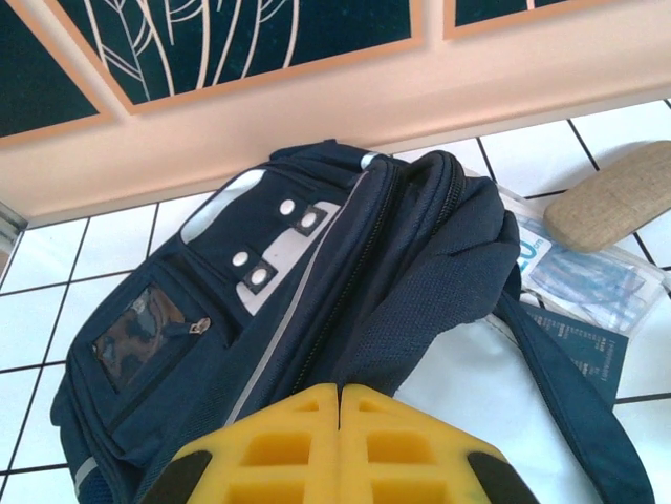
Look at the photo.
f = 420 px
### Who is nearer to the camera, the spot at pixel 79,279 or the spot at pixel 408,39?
The spot at pixel 408,39

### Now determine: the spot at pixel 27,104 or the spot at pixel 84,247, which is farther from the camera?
The spot at pixel 84,247

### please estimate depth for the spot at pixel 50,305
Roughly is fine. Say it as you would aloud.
Forty-seven centimetres

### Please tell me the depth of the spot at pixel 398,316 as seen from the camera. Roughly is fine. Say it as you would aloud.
Eleven centimetres

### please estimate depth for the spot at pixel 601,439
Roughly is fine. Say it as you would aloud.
Twenty-six centimetres

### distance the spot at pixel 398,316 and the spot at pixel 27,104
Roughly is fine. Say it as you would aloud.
Fifty-two centimetres

